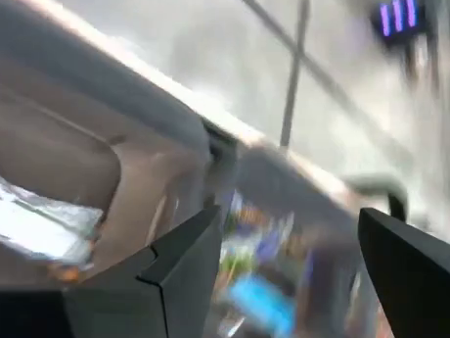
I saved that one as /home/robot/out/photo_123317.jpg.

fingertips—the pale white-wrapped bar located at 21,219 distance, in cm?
16.2 centimetres
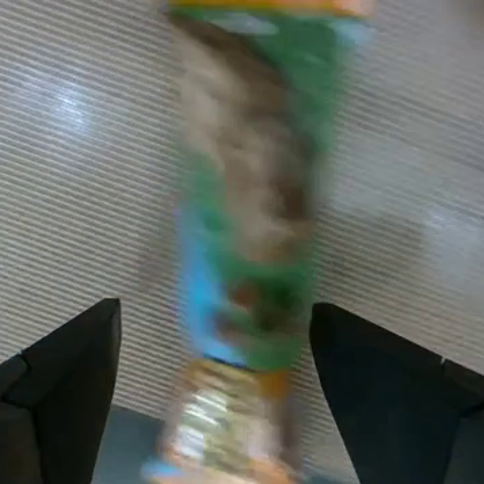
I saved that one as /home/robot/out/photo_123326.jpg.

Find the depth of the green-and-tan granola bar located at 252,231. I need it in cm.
10.3 centimetres
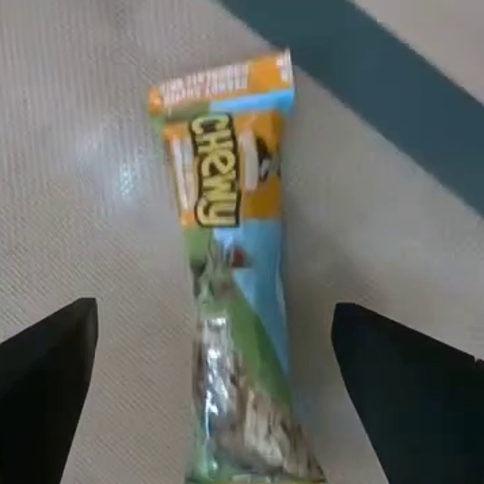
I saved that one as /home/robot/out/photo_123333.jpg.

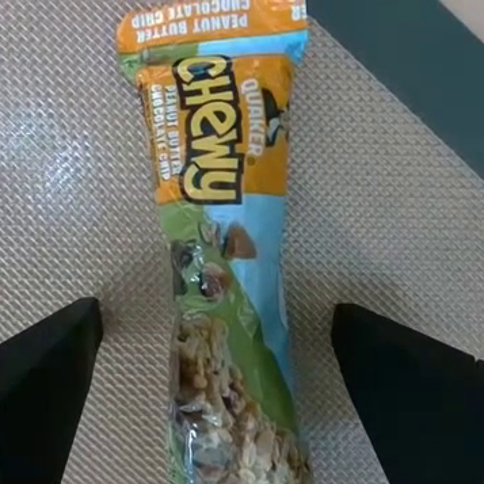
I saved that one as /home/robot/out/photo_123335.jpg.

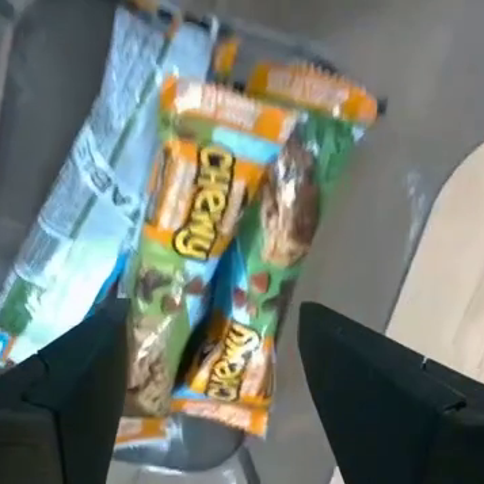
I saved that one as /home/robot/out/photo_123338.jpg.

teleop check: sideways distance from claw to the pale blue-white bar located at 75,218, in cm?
left: 4.8 centimetres
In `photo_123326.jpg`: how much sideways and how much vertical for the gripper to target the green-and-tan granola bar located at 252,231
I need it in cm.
right: 0.6 centimetres, up: 2.4 centimetres
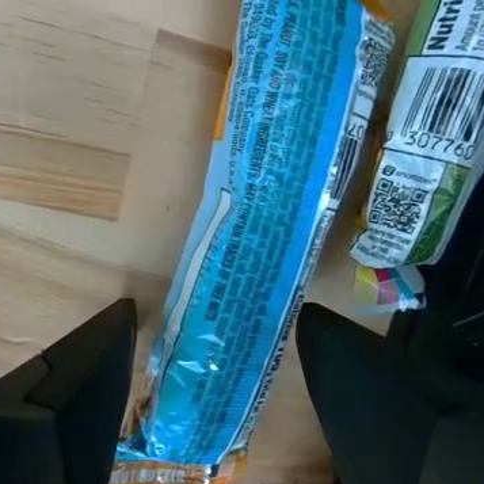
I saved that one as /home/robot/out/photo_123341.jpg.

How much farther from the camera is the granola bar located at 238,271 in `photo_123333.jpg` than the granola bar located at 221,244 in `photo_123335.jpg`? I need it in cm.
2.9 centimetres
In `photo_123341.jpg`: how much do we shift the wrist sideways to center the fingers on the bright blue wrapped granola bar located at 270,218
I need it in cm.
right: 0.7 centimetres
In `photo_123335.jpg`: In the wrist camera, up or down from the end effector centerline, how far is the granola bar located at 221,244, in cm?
up: 2.3 centimetres
